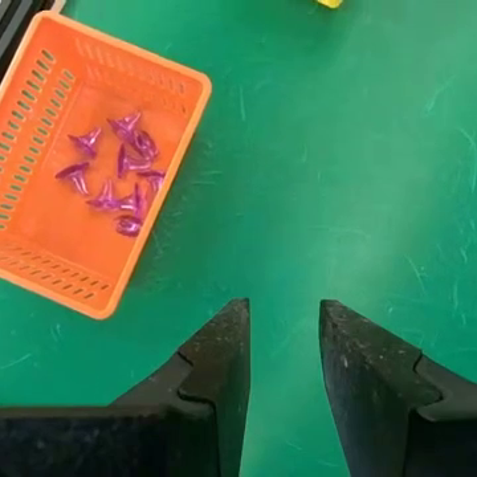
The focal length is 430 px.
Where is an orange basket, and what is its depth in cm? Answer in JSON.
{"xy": [19, 225], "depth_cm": 29.3}
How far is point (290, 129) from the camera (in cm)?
30.6
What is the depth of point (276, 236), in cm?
30.1
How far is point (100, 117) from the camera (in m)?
0.298
